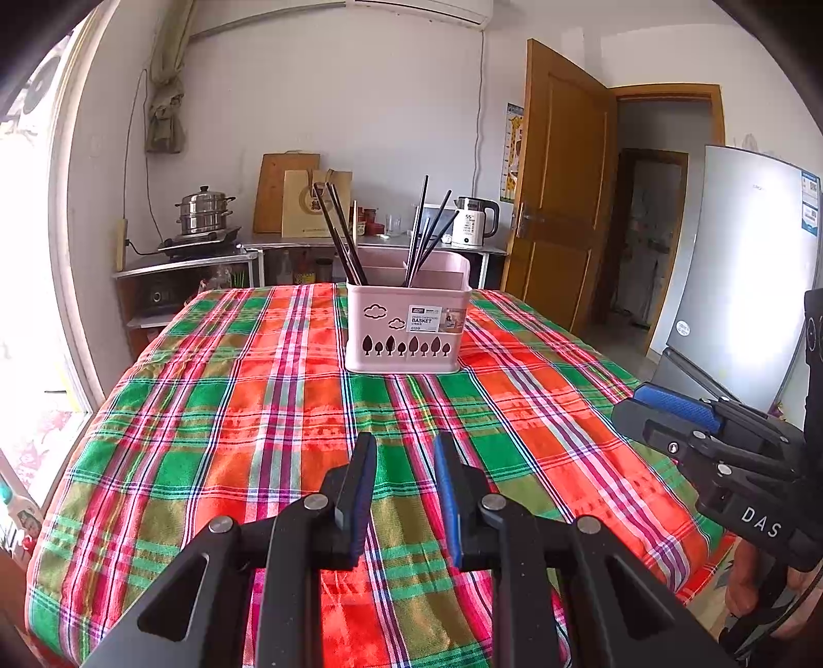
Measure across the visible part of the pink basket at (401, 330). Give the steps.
Physical span ≈ 13.7 cm
Edges: (348, 309), (465, 315)
Apparent span = √((465 - 348)² + (315 - 309)²) = 117 px
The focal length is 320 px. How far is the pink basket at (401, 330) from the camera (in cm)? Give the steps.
Distance from the camera = focal length × physical span / apparent span = 320 × 13.7 / 117 = 37.5 cm
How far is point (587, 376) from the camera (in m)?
0.428
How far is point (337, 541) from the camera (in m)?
0.068
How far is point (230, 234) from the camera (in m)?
1.168
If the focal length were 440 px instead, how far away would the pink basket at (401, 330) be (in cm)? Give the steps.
Distance from the camera = focal length × physical span / apparent span = 440 × 13.7 / 117 = 51.5 cm
